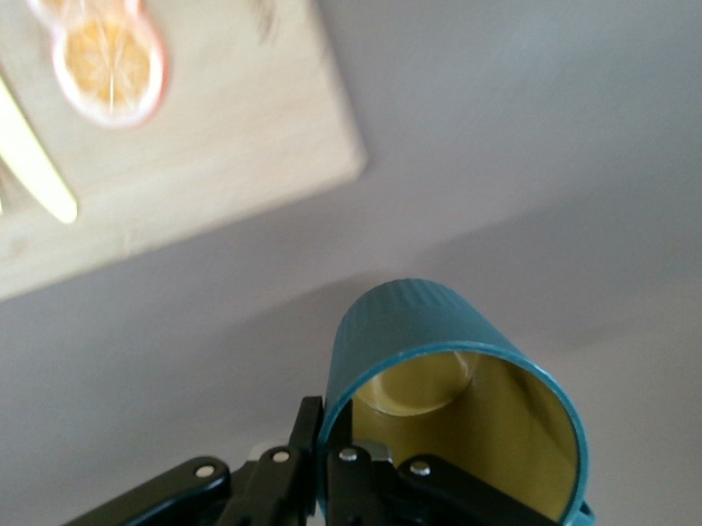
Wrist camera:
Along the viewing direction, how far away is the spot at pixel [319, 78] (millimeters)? 236 mm.
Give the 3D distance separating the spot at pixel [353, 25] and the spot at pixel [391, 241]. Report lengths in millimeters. 127 mm.
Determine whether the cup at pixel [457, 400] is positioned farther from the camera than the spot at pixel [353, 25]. No.
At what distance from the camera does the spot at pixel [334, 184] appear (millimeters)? 256 mm.
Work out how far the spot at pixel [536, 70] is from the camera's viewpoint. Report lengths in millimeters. 249 mm.
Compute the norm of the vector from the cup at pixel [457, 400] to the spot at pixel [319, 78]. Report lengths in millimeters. 183 mm.
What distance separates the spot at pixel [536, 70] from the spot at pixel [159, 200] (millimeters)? 231 mm.
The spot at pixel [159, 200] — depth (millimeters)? 248 mm.
